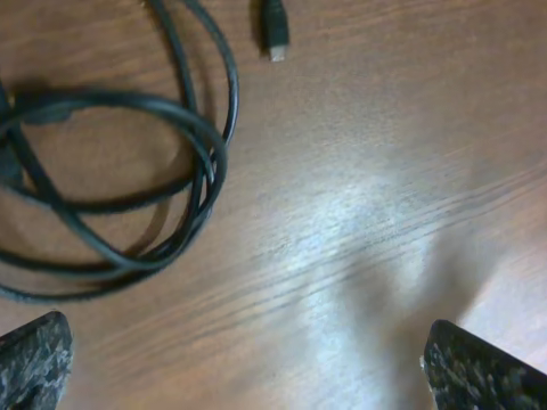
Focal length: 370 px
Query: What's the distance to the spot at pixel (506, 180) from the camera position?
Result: 34.5 centimeters
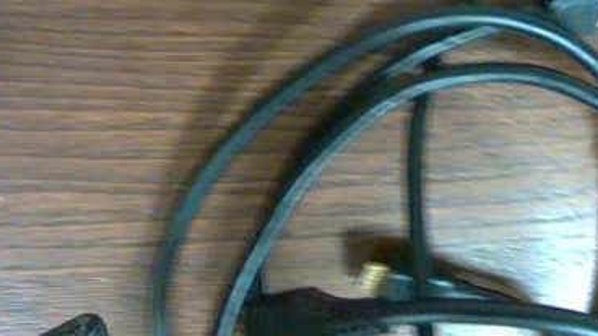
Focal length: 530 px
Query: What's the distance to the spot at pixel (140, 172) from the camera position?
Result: 15.0 centimeters
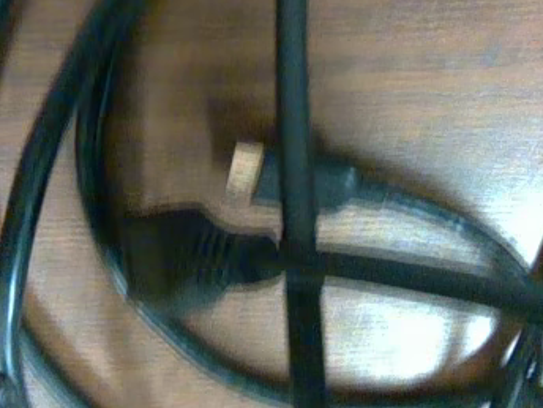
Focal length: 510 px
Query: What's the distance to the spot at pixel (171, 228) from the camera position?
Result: 10.5 centimeters
